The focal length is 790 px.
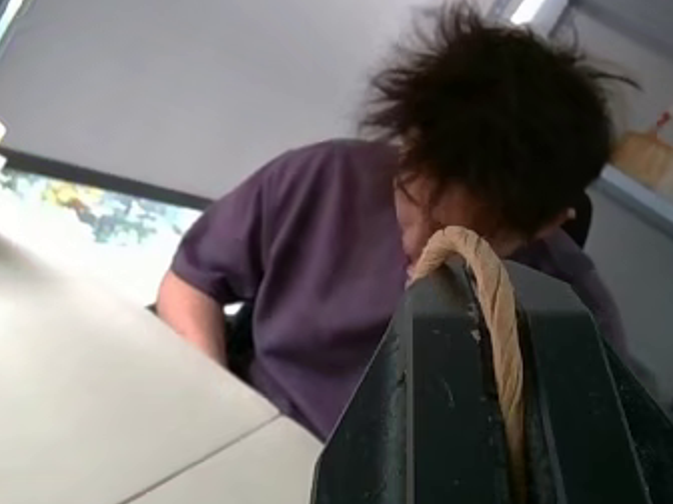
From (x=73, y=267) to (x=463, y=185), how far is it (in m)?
0.37

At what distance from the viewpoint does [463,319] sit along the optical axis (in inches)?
2.93

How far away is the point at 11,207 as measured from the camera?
0.76 metres

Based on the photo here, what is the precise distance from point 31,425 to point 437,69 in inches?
19.02

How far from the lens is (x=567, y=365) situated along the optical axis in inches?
2.67

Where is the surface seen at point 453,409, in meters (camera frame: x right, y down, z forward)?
(0.010, 0.013, 0.064)

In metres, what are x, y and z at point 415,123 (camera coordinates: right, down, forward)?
(0.078, -0.127, 0.770)

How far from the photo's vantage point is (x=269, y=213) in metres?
0.98

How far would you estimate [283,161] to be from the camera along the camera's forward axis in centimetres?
99.5

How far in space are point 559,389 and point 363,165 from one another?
0.88 m

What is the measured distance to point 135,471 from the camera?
0.50 meters

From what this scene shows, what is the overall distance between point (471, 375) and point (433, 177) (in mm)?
703

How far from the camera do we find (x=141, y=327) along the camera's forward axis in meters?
0.70

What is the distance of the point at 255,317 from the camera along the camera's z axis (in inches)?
39.22

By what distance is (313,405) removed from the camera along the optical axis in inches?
37.95

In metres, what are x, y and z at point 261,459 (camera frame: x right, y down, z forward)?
(-0.056, 0.158, 0.610)

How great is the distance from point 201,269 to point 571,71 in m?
0.52
